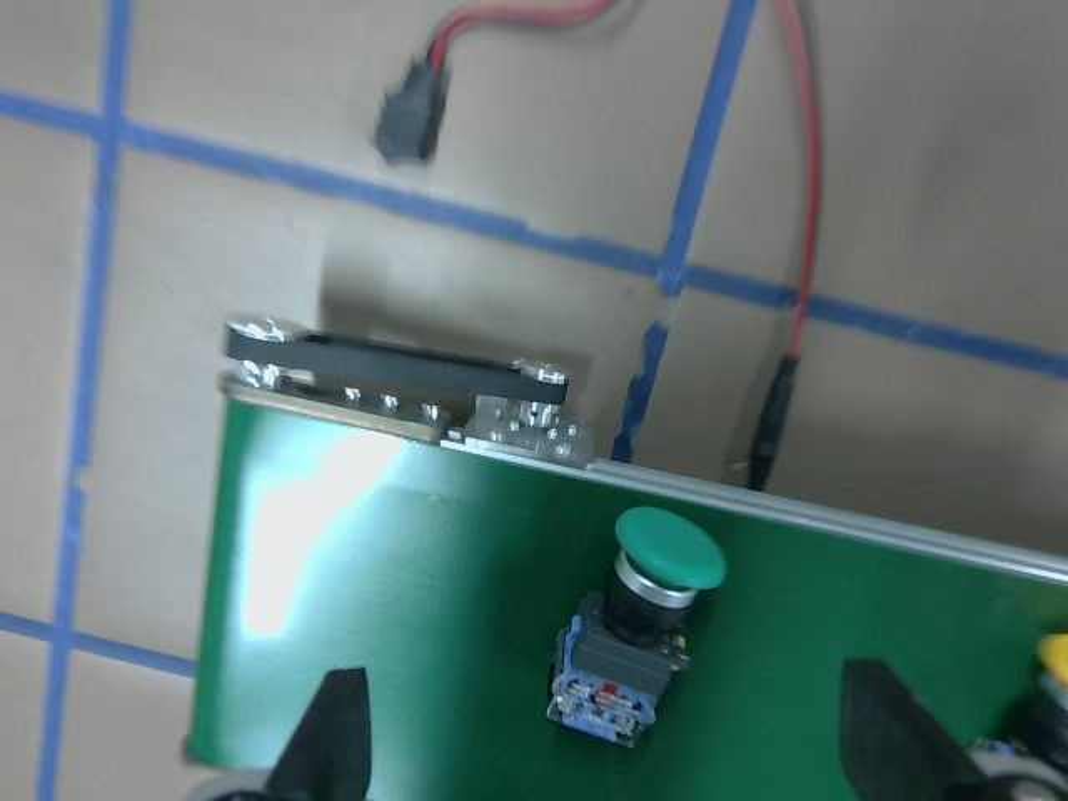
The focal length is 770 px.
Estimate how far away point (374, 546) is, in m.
0.273
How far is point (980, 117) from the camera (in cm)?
30.5
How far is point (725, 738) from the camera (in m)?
0.278
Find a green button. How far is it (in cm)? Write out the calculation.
Location: (661, 543)
Opposite edges: (620, 518), (720, 581)
Apparent size = sqrt((720 - 620)^2 + (581 - 518)^2) = 118 px
Actual size ≈ 3.8 cm
Distance from the camera = focal length * actual size / apparent size = 770 * 3.8 / 118 = 24.8 cm
